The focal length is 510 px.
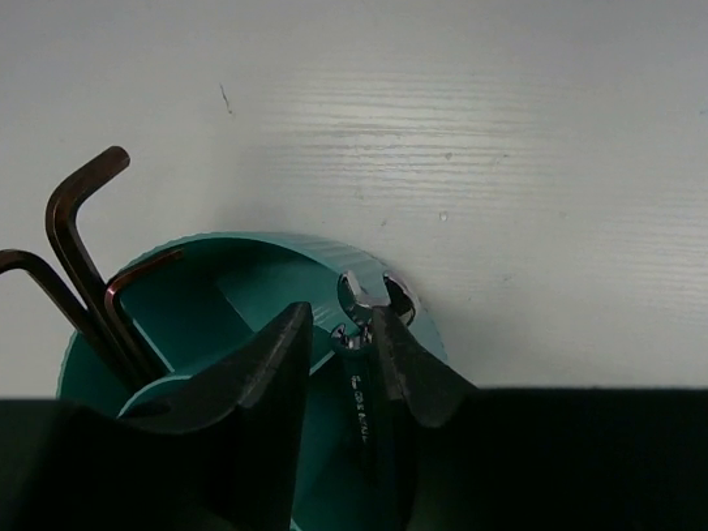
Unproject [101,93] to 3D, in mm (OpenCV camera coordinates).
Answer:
(-145, -98, 288)

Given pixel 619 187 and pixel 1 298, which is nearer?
pixel 619 187

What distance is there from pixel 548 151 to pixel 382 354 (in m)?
0.169

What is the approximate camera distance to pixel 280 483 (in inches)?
4.25

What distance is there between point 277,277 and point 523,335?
4.89 inches

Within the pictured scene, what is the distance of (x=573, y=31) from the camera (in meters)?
0.226

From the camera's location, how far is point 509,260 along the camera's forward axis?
240mm

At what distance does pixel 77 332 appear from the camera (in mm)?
185

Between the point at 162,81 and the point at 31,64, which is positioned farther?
the point at 31,64

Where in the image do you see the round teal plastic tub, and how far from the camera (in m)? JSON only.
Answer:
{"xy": [248, 264], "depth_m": 0.260}

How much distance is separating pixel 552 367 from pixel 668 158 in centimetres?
10.7

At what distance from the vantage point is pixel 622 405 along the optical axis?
0.034 m

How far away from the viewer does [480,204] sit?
0.791 feet

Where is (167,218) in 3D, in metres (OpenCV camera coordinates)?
(-0.104, -0.026, 0.283)

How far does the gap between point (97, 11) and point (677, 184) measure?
315 millimetres

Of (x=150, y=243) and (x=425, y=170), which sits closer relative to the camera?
(x=425, y=170)

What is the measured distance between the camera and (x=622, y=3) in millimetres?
220

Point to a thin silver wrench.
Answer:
(361, 386)

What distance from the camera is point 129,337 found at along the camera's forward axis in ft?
0.601
